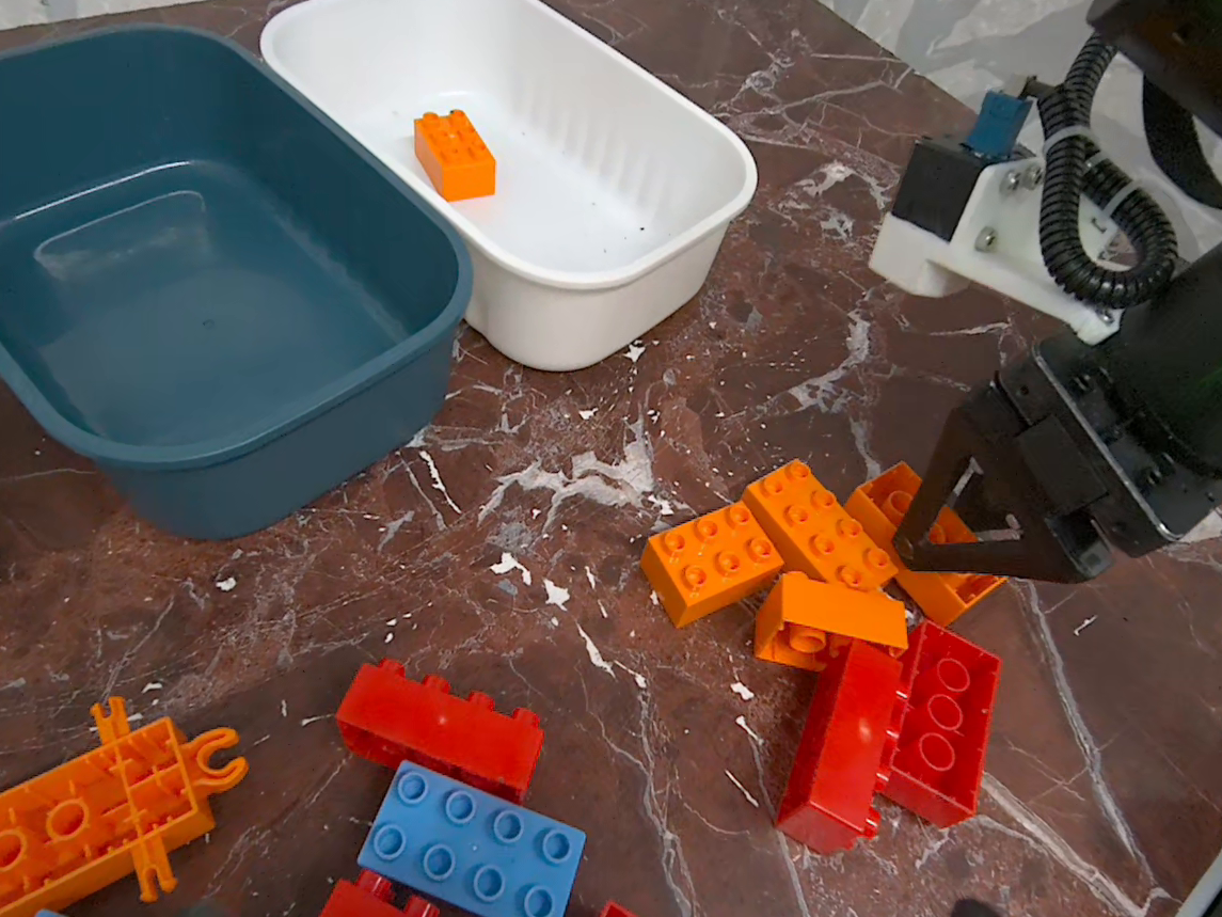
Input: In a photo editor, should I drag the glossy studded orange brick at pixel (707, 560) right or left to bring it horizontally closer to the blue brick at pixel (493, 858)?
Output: left
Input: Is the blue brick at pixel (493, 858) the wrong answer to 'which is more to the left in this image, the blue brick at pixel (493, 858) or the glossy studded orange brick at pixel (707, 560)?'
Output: no
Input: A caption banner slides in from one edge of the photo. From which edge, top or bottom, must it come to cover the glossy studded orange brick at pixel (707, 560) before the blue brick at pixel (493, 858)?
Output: top
